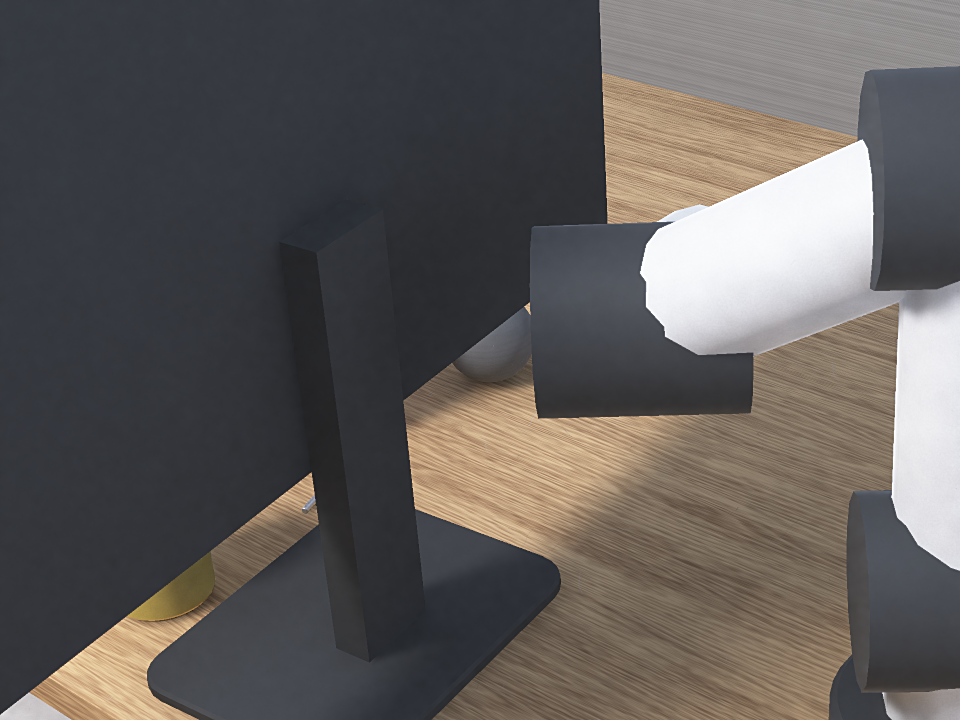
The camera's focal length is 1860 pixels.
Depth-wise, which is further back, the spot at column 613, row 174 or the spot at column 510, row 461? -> The spot at column 613, row 174
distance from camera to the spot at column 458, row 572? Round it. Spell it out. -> One hundred fifteen centimetres
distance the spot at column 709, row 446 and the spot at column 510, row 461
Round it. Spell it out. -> Fourteen centimetres
